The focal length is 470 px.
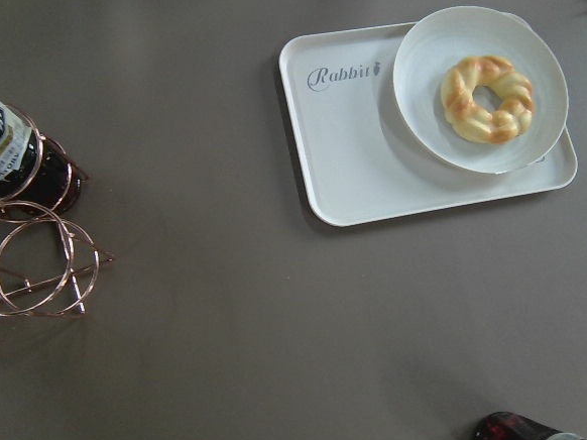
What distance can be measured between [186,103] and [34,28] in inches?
7.28

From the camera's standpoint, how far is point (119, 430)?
1.406 feet

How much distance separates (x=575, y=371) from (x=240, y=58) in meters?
0.487

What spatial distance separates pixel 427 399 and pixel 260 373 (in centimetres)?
16.6

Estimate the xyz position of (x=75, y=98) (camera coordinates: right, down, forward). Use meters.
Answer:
(-0.231, -0.128, 0.496)

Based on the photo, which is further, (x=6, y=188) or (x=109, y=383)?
(x=109, y=383)

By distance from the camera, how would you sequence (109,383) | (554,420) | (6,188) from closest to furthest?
(6,188) → (109,383) → (554,420)

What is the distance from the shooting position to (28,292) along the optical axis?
44.7 centimetres

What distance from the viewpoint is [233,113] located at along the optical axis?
509mm

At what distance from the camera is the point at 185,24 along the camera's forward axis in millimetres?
527

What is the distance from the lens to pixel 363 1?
1.822 feet

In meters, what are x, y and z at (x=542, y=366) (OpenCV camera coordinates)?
(0.254, 0.150, 0.479)

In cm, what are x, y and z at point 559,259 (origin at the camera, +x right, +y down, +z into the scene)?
(28.7, 4.3, 50.7)

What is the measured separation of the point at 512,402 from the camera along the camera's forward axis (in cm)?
46.8

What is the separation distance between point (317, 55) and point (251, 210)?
194 millimetres

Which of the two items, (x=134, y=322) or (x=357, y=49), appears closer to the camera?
(x=134, y=322)

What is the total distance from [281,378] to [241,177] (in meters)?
0.208

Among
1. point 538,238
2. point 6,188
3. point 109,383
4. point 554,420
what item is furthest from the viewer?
point 538,238

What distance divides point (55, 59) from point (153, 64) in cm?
10.3

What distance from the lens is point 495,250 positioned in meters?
0.503

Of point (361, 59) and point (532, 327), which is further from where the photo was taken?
point (361, 59)

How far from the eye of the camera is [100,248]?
1.519 ft

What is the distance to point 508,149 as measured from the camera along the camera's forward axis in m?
0.523
